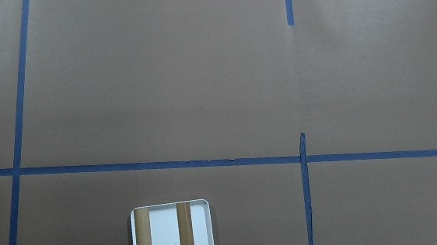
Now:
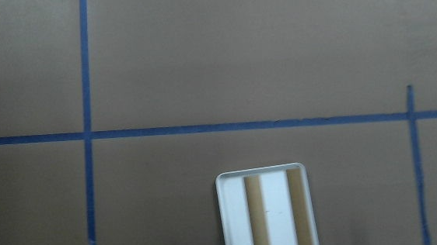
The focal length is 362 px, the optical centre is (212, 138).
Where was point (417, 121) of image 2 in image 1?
[309, 163]
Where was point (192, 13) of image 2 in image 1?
[118, 66]
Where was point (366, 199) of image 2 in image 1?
[263, 232]
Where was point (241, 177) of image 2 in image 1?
[153, 211]
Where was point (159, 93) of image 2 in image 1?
[84, 134]
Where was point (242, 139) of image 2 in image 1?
[156, 177]
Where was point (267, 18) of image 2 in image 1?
[183, 73]
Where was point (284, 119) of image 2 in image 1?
[194, 159]
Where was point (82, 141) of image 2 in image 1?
[11, 177]
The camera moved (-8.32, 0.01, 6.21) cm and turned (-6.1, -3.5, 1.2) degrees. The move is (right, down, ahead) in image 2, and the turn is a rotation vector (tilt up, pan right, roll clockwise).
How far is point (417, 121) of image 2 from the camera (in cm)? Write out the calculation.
In image 1: (309, 163)
Lens distortion: small
Without the rotation = (309, 163) rotated by (6.1, 3.5, -1.2) degrees = (333, 122)
Parallax in x = 333 - 417 = -84 px
Pixels from centre = 333 - 212 = 121 px
Depth = (focal length × move right - pixels from centre × move ahead) / parallax = (362 × (-8.32) - 121 × 6.21) / (-84) = (-3011.84 - 751.41) / (-84) = -3763.25 / (-84) = 44.8 cm
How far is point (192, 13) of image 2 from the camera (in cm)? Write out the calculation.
In image 1: (118, 66)
Lens distortion: small
Without the rotation = (118, 66) rotated by (6.1, 3.5, -1.2) degrees = (137, 28)
Parallax in x = 137 - 192 = -55 px
Pixels from centre = 137 - 212 = -75 px
Depth = (focal length × move right - pixels from centre × move ahead) / parallax = (362 × (-8.32) - (-75) × 6.21) / (-55) = (-3011.84 - (-465.75)) / (-55) = -2546.09 / (-55) = 46.3 cm
